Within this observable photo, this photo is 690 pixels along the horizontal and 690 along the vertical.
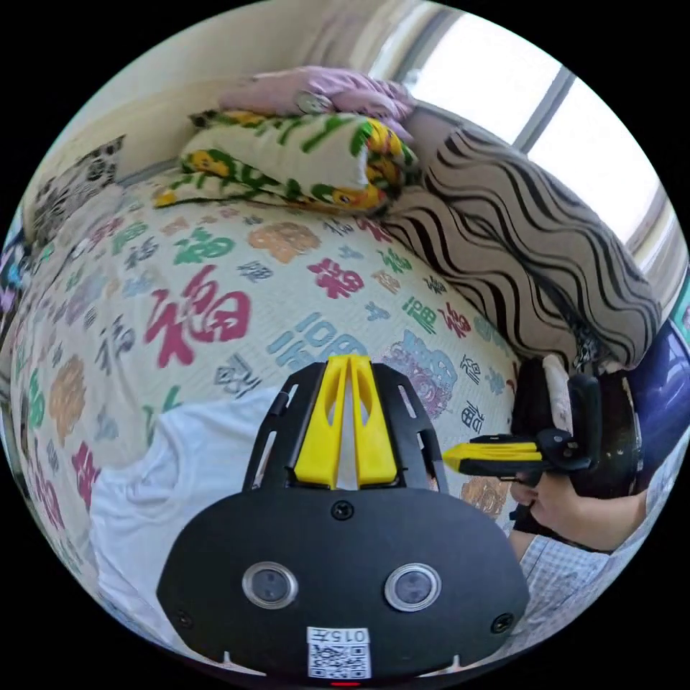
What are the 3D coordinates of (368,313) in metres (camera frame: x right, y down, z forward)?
(0.046, -0.081, 0.418)

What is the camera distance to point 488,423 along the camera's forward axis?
38.7 centimetres

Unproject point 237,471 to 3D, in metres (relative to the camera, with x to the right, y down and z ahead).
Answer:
(-0.146, 0.160, 0.219)

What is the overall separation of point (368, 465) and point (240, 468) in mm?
248

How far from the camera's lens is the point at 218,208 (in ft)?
1.49

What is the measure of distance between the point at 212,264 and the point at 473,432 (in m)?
0.67

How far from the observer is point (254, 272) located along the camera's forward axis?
380 mm

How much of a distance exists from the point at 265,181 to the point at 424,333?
665mm

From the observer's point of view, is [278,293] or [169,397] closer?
[169,397]

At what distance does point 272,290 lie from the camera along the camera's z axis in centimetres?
37.1

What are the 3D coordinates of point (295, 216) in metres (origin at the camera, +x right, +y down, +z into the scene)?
(-0.156, -0.413, 0.525)

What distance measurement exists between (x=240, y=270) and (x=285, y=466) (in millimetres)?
425

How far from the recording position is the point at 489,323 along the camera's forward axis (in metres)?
0.58

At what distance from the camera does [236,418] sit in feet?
0.83

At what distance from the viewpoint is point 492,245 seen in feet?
1.54

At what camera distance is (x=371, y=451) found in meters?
0.07

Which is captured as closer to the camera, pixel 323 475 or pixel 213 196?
pixel 323 475

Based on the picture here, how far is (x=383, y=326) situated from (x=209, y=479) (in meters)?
0.41

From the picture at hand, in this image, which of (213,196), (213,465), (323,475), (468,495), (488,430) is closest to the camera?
(323,475)

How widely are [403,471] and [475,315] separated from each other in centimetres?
67.4

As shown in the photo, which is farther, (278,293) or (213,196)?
(213,196)

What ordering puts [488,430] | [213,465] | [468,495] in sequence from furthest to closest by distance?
[488,430] > [468,495] > [213,465]

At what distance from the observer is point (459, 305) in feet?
1.86
